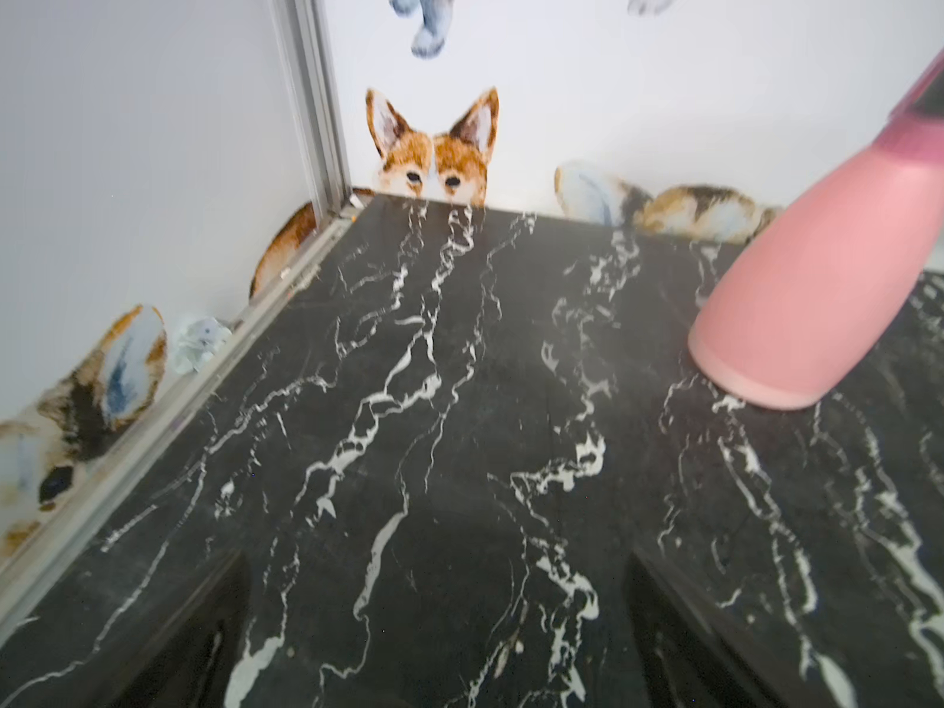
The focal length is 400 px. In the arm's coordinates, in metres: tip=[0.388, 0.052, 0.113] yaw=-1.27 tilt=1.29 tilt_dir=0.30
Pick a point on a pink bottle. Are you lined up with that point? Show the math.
Pink bottle: at (810, 296)
Where the gripper would land if lowered vertically: (439, 666)
Error right in the picture ~ 0.194 m
Error up in the picture ~ 0.132 m
Picture right, in the arm's axes = (cos(yaw), sin(yaw)) = (cos(-1.27), sin(-1.27)) = (0.296, -0.955)
Picture up, in the arm's axes = (-sin(yaw), cos(yaw)) = (0.955, 0.296)
Move = error right * picture right + error up * picture up = 0.194 * (0.296, -0.955) + 0.132 * (0.955, 0.296) = (0.183, -0.146) m
New position = tip + move = (0.388, 0.052) + (0.183, -0.146) = (0.571, -0.094) m
Distance to move = sqrt(0.183**2 + (-0.146)**2) = 0.234 m
Lined up (within 0.02 m)? 0.234 >= 0.02, so no
